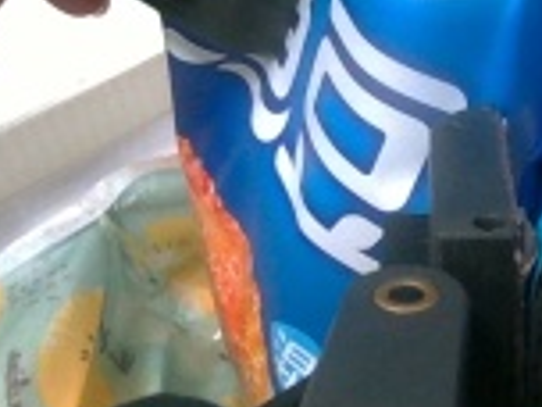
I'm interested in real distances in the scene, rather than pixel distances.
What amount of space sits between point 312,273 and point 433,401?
98mm

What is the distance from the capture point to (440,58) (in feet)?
0.36

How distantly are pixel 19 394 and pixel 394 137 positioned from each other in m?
0.13

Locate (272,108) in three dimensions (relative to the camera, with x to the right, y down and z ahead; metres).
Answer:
(0.001, -0.018, 0.151)

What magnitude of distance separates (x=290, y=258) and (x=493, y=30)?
7.5 centimetres

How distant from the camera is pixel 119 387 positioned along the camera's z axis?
227 mm

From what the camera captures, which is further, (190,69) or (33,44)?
(33,44)

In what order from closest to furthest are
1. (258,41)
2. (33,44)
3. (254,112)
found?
(258,41) → (254,112) → (33,44)

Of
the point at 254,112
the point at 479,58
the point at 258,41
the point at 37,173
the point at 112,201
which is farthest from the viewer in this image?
the point at 37,173

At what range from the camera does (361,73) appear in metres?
0.12

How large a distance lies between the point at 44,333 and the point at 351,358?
0.17 metres

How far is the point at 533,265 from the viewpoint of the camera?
0.08m

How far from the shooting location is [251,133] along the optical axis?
0.532ft

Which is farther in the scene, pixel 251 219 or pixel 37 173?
pixel 37 173

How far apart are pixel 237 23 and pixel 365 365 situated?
78 millimetres

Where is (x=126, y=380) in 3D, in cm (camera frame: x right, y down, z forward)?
(-3.8, 4.8, 23.0)

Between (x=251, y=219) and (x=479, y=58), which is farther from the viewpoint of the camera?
(x=251, y=219)

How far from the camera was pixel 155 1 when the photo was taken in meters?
0.14

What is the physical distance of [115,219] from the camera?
0.23 metres

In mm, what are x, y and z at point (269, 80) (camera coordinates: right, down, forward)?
(0, -23, 148)

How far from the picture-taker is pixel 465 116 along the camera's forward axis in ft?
0.34

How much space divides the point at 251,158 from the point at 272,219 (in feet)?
0.04

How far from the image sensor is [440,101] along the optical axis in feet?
0.37
